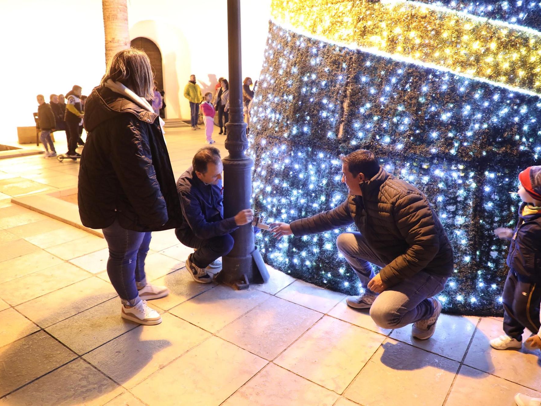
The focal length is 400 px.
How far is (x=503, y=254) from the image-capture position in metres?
2.96

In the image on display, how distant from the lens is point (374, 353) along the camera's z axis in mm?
2588

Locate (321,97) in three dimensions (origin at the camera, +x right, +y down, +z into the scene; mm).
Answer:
(422, -875, 3333)

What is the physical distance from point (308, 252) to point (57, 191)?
4767 mm

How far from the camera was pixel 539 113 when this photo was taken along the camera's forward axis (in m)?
2.76

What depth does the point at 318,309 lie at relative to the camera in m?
3.11

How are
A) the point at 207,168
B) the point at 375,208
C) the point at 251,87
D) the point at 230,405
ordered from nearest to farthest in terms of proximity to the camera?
1. the point at 230,405
2. the point at 375,208
3. the point at 207,168
4. the point at 251,87

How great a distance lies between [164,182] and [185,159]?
21.3 ft

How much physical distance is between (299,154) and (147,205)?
152 cm

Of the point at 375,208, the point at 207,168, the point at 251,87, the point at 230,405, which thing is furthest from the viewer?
the point at 251,87

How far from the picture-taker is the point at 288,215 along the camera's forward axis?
364 centimetres

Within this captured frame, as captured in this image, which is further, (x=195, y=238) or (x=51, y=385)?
(x=195, y=238)

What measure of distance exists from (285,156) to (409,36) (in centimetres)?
136

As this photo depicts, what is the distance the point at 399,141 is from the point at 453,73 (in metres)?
0.58

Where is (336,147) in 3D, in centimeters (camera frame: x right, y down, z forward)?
(54, -45, 325)

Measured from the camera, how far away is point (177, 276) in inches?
143

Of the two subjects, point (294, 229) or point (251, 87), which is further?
point (251, 87)

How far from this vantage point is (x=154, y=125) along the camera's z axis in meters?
2.55

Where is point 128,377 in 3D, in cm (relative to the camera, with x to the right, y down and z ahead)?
(-85, 104, 235)

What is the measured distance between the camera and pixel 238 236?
337cm

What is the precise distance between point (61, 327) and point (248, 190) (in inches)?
68.1

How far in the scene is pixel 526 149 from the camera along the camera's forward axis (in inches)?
110

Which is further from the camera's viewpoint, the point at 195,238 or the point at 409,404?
the point at 195,238
